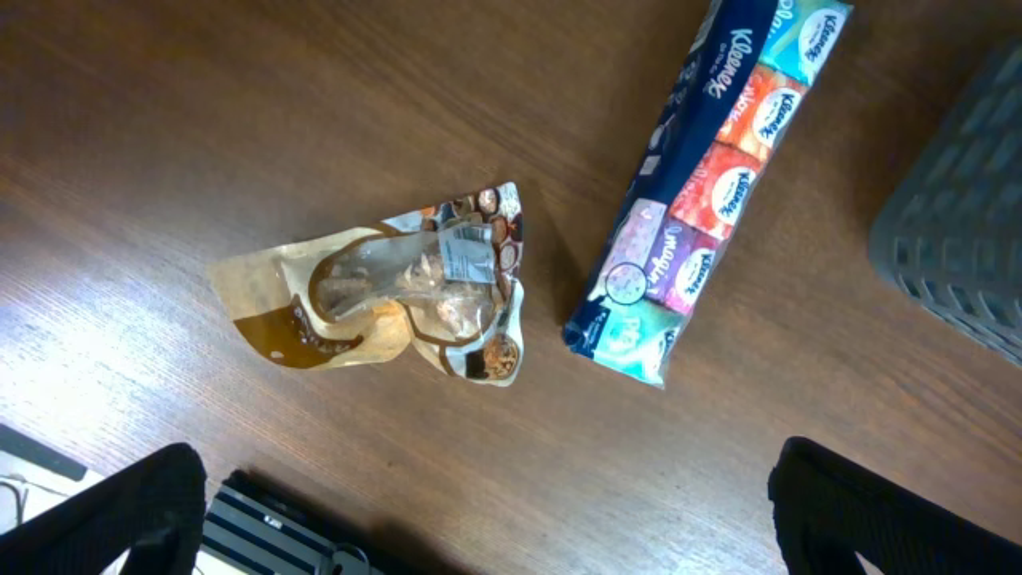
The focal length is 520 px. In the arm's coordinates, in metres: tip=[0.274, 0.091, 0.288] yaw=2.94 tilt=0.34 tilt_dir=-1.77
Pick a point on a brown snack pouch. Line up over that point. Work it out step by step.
Brown snack pouch: pixel (392, 285)
Spot straight below the gripper: (512, 294)
Offset right in the image ≈ -0.085 m
Offset up in the image ≈ 0.004 m
Image right, in the arm's axes = (cos(yaw), sin(yaw)) = (cos(2.94), sin(2.94)) = (-0.980, 0.200)
Image up, in the arm's axes = (-sin(yaw), cos(yaw)) = (-0.200, -0.980)
Move = offset right × image right + offset up × image up = -0.085 × (-0.980, 0.200) + 0.004 × (-0.200, -0.980) = (0.083, -0.021) m
New position = tip + move = (0.274, 0.091) + (0.083, -0.021) = (0.357, 0.070) m
Distance to move = √(0.083² + (-0.021)²) = 0.086 m
Lined up already (within 0.02 m)? 0.086 ≥ 0.02, so no
